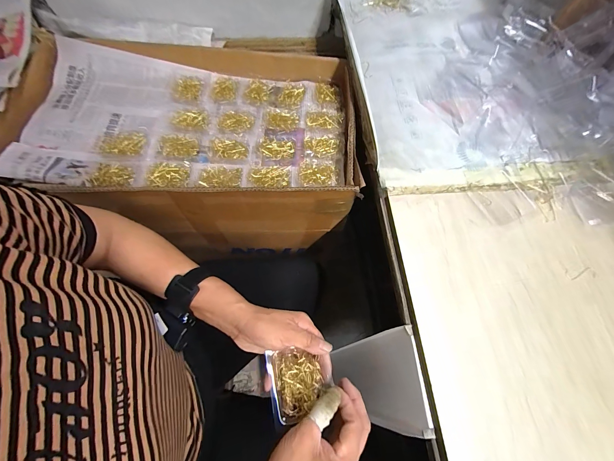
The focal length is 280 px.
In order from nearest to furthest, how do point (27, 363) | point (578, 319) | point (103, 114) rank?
point (27, 363), point (578, 319), point (103, 114)

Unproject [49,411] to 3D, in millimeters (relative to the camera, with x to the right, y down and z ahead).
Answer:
(-174, 122, 186)

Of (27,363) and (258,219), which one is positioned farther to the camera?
(258,219)

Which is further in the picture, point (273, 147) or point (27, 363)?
point (273, 147)

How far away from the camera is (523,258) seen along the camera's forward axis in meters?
0.375

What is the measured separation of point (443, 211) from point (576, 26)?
1.285 ft

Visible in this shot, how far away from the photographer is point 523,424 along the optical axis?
0.299 metres

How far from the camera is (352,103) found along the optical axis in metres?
0.504

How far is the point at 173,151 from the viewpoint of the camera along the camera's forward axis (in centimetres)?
47.2

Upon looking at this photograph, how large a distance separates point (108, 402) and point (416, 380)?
0.319 metres

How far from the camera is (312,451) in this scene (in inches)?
10.11

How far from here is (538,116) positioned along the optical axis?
0.475 m

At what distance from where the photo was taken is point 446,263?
37.0 cm

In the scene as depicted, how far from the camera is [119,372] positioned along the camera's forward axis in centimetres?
23.6

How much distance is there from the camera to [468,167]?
1.430ft

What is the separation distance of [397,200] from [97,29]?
68.7 centimetres

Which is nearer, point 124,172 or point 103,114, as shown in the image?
point 124,172

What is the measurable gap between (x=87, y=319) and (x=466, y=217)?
459mm

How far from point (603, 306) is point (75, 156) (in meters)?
0.809

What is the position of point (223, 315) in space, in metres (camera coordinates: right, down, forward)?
(-0.099, 0.101, 0.328)

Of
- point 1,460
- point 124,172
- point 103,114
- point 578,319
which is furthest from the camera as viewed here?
point 103,114

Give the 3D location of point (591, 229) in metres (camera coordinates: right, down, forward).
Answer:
(0.414, -0.001, 0.402)

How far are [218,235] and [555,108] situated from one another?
647mm
